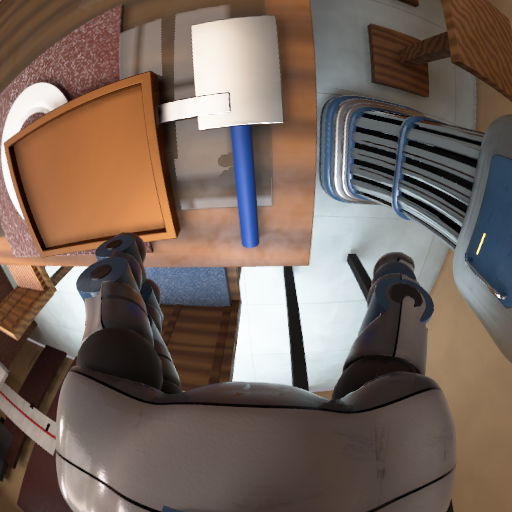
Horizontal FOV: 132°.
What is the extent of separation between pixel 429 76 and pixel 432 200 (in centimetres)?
95.4

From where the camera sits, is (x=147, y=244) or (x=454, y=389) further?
(x=454, y=389)

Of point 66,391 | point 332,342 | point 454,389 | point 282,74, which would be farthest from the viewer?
point 332,342

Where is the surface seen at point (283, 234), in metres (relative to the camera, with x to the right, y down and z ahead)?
(0.035, -0.027, 0.279)

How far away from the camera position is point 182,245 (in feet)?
0.963

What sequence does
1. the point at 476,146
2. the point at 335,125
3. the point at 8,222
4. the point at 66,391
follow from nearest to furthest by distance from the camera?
the point at 66,391, the point at 476,146, the point at 8,222, the point at 335,125

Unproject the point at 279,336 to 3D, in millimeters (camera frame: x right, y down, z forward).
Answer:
(177, 606, 1595)

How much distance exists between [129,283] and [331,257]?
4.029ft

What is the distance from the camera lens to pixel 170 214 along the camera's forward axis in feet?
0.796

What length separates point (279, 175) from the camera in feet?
0.785

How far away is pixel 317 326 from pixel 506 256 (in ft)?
4.792

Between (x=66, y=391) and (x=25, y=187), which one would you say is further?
(x=25, y=187)

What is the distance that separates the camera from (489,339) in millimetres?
679

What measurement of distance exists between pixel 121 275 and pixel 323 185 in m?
0.961

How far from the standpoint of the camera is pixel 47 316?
1.820m

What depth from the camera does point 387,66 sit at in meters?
0.610

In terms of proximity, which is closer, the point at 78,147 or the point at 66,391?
the point at 66,391

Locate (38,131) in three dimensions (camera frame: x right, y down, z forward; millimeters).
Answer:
(-288, -165, 157)

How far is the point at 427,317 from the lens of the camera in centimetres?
6.0

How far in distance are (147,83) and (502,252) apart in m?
0.478

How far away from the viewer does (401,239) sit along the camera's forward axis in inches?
44.00

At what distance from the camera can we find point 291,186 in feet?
0.805

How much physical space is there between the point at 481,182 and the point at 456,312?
136.0 centimetres
